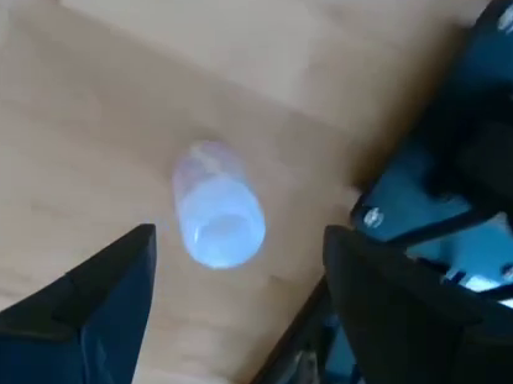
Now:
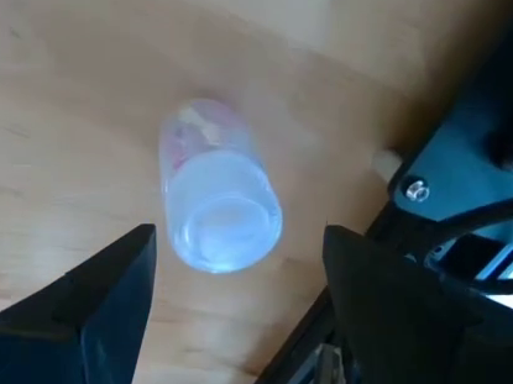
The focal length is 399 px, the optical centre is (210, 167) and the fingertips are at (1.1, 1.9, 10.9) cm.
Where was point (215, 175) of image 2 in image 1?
[218, 195]
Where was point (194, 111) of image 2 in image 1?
[199, 149]
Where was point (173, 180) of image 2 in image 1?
[188, 199]
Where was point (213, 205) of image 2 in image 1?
[214, 218]
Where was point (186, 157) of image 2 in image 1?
[193, 183]
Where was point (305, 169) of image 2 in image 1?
[286, 199]
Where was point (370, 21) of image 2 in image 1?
[336, 87]
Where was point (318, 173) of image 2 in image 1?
[296, 202]
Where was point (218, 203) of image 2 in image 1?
[218, 217]
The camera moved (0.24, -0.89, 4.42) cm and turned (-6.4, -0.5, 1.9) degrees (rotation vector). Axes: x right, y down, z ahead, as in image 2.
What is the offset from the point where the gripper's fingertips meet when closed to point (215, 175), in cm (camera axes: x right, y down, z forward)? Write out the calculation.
In image 1: (218, 195)
Lens distortion: small
With the camera's turn undone = (218, 195) rotated by (6.4, 0.5, -1.9) degrees = (222, 150)
Parallax in y = 150 - 175 = -25 px
Pixels from centre = 150 - 167 = -17 px
Depth = (focal length * move down - pixels from centre * move ahead) / parallax = (399 * (-0.89) - (-17) * 4.42) / (-25) = (-355.11 - (-75.14)) / (-25) = -279.97 / (-25) = 11.2 cm
Right of the camera = (x - centre x) * depth / focal length = (215 - 210) * 11.2 / 399 = 0.1 cm
Down from the camera = (y - centre y) * depth / focal length = (175 - 167) * 11.2 / 399 = 0.2 cm
From the fingertips = (right, down, depth) - fingertips = (0.1, 0.2, 11.2) - (1.1, 1.9, 10.9) = (-1.0, -1.7, 0.3) cm
Between the fingers? maybe
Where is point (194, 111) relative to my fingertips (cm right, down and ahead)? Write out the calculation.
In image 1: (199, 149)
Lens distortion: small
With the camera's turn undone = (199, 149) rotated by (6.4, 0.5, -1.9) degrees = (201, 104)
Parallax in x = 201 - 194 = 7 px, too small to triangulate
Depth: about 14.9 cm
Right of the camera = (x - centre x) * depth / focal length = (194 - 210) * 14.9 / 399 = -0.6 cm
Down from the camera = (y - centre y) * depth / focal length = (111 - 167) * 14.9 / 399 = -2.1 cm
From the fingertips = (right, down, depth) - fingertips = (-0.6, -2.1, 14.9) - (1.1, 1.9, 10.9) = (-1.7, -4.0, 4.0) cm
Between the fingers? no
